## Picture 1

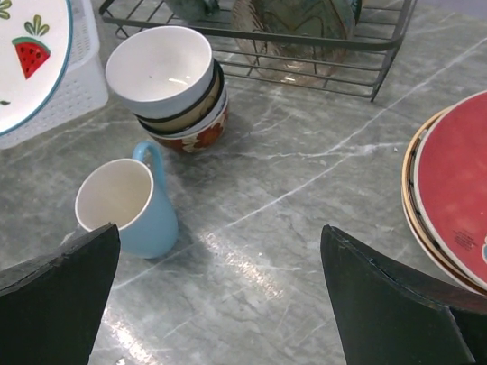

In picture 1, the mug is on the left.
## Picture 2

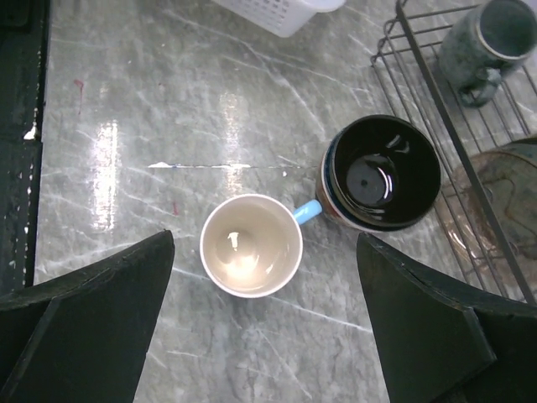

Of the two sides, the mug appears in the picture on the right.
